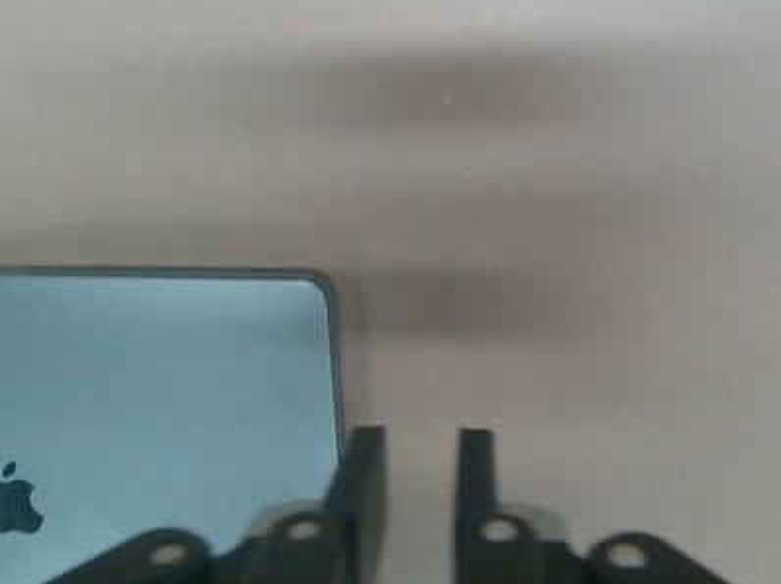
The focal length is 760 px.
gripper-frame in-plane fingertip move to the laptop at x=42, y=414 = 18 cm to the left; 5 cm down.
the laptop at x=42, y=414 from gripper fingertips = 25 cm.
